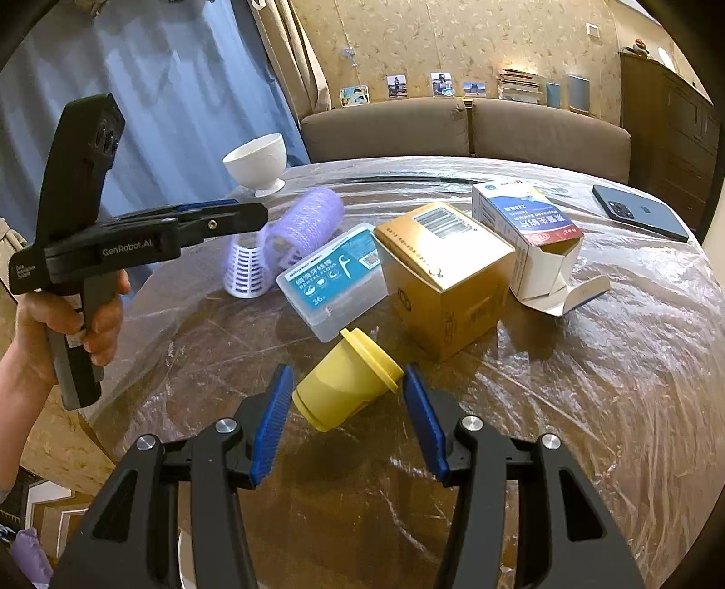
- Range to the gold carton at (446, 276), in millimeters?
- 107 mm
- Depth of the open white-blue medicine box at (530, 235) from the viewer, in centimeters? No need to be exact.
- 13 cm
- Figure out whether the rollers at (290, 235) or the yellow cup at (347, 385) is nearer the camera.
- The yellow cup
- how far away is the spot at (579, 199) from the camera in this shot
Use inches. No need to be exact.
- 8 in
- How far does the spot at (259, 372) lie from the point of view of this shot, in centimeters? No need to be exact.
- 16 cm
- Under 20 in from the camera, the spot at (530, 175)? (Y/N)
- Y
